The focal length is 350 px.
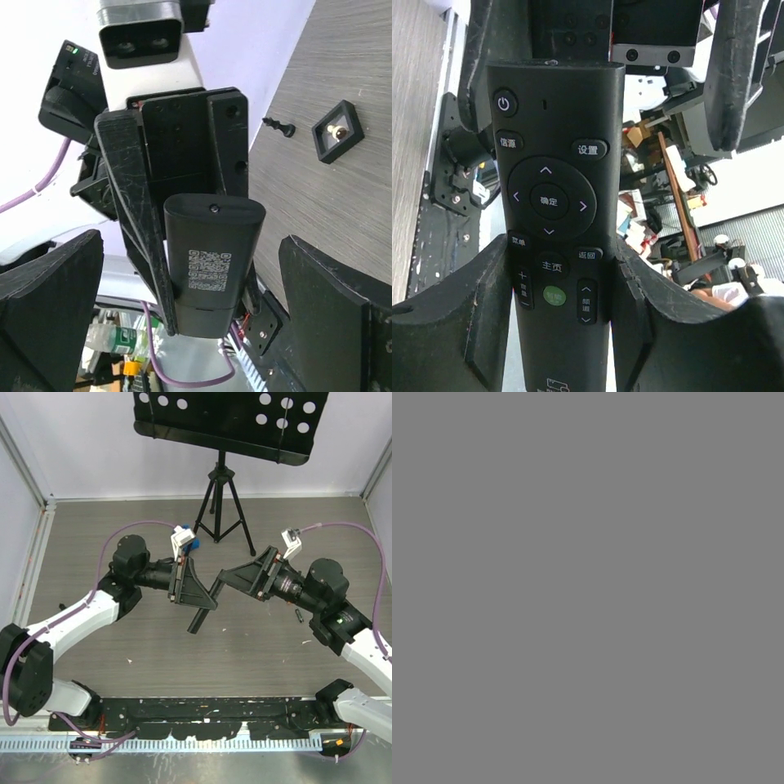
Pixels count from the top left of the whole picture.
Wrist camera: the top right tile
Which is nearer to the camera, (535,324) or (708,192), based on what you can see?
(535,324)

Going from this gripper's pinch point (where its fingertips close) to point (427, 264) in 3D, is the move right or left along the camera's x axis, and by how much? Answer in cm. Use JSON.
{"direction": "left", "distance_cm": 18.1}

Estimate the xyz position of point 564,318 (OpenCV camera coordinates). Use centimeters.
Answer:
(-0.8, 4.4, 12.5)

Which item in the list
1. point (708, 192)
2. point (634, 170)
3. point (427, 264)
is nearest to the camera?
point (427, 264)

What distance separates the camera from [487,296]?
8.8cm

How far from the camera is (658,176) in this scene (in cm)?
347.5

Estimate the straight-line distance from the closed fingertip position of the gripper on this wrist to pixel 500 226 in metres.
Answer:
0.437

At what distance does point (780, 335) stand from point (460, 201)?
1.625 ft

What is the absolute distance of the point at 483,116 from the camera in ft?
0.400

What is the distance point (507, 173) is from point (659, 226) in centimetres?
339.7

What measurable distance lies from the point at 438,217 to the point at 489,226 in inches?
4.03

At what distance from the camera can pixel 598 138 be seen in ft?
0.319

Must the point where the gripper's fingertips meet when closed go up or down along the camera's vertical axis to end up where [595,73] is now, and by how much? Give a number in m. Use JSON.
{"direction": "up", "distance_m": 0.050}

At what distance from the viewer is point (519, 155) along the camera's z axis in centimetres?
10.3

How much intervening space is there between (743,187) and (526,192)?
13.270ft

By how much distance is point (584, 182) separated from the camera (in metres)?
0.103

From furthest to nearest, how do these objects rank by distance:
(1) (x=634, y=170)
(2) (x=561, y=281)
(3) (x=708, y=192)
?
1. (3) (x=708, y=192)
2. (1) (x=634, y=170)
3. (2) (x=561, y=281)

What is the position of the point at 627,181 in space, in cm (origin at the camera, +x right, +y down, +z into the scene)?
(39.3, -15.3, 361.1)

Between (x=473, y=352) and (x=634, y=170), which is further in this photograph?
(x=634, y=170)

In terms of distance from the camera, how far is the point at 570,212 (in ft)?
0.353

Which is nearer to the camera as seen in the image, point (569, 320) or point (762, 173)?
point (569, 320)

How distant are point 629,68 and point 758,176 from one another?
13.151 feet

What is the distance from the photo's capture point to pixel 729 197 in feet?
12.527

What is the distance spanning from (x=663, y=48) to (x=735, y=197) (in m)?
3.926

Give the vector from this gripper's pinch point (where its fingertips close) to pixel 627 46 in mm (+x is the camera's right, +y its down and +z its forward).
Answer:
(32, -92, 27)

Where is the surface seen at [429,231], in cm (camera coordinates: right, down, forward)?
(-19.9, 4.4, 42.9)

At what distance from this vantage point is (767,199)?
367.2 centimetres
